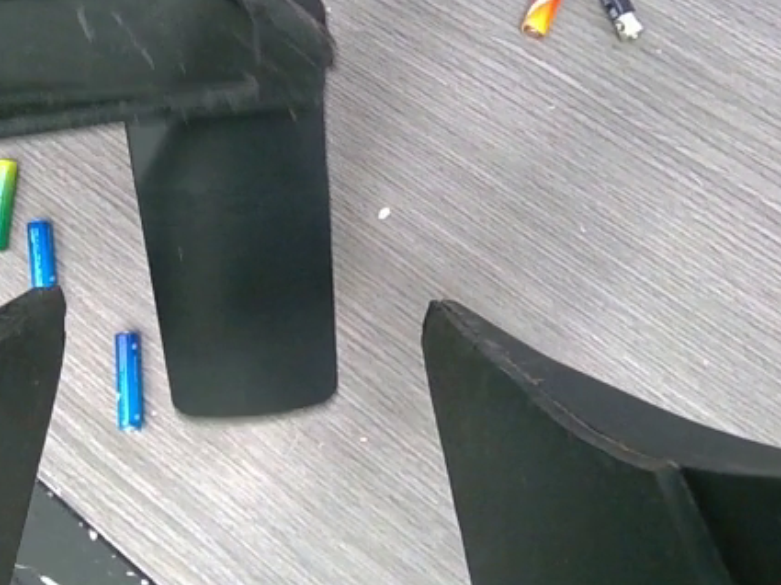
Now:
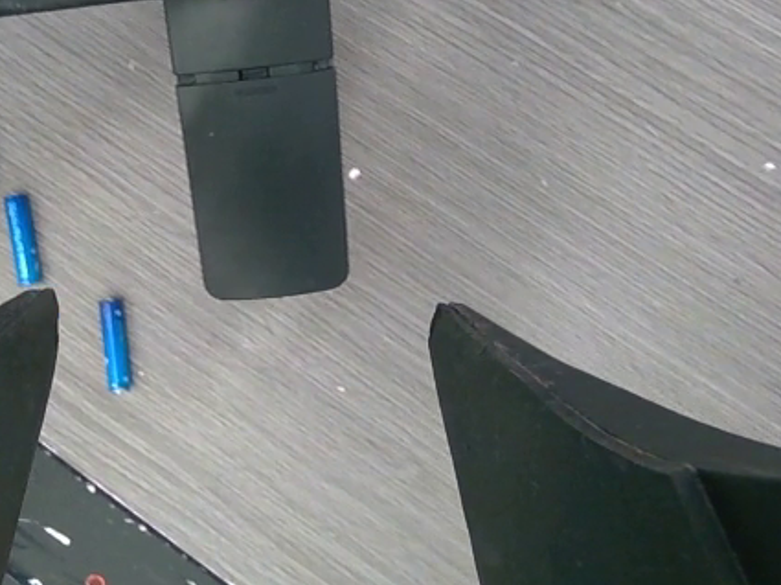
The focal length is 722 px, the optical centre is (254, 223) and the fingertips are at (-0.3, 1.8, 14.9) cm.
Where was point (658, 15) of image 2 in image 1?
[701, 63]
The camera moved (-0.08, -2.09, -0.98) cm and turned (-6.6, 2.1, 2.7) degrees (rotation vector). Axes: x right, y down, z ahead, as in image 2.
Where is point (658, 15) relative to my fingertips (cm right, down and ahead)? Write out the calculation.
Same point in image 1: (701, 63)
Lens distortion: small
Corrected for the turn = (701, 63) rotated by (6.6, -2.1, -2.7) degrees = (670, -43)
Disparity in y = -43 − 15 = -58 px
Pixels from centre = -43 − 223 = -266 px
Depth = (focal length × move down − pixels from centre × move ahead) ÷ disparity = (722 × (-2.09) − (-266) × (-0.98)) ÷ (-58) = (-1508.98 − 260.68) ÷ (-58) = -1769.66 ÷ (-58) = 30.5 cm
Right of the camera ≈ 17.3 cm
Down from the camera ≈ -8.9 cm
From the fingertips = (right, down, depth) − fingertips = (17.3, -8.9, 30.5) − (-0.3, 1.8, 14.9) = (17.6, -10.7, 15.6) cm
Between the fingers? no
